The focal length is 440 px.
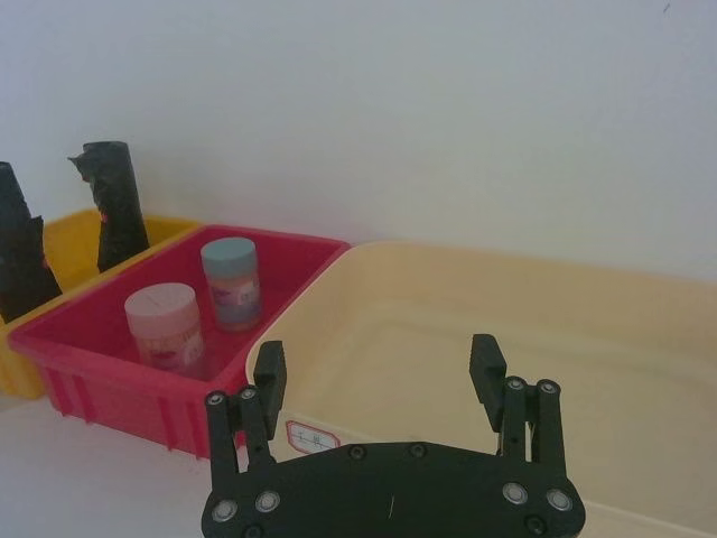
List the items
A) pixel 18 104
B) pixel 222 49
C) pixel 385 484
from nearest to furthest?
1. pixel 385 484
2. pixel 222 49
3. pixel 18 104

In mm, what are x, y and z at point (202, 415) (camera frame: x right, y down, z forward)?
(-97, 90, 268)

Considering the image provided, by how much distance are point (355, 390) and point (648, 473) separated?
8.14 inches

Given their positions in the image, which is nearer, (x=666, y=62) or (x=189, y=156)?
(x=666, y=62)

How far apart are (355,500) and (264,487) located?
0.076ft

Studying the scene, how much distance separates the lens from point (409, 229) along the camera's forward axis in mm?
428

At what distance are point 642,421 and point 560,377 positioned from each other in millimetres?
63

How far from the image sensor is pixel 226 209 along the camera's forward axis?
1.617 feet

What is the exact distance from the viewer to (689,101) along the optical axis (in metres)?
0.304

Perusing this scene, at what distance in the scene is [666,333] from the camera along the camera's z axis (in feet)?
1.204

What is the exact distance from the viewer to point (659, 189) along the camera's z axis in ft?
1.106

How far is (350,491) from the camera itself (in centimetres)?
10.7

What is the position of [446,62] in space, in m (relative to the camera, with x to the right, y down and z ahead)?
(0.068, -0.165, 0.349)

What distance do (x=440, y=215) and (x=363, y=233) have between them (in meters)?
0.082

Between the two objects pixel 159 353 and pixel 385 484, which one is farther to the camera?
pixel 159 353

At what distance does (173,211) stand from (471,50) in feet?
1.220

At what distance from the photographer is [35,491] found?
27.8cm

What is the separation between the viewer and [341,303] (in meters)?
0.404

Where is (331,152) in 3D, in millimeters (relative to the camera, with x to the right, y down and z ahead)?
(-28, -111, 421)

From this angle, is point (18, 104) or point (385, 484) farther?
point (18, 104)

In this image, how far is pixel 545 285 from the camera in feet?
1.272

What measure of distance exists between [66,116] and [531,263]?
1.775 feet

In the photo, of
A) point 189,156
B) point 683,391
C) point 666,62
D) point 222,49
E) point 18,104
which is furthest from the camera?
point 18,104
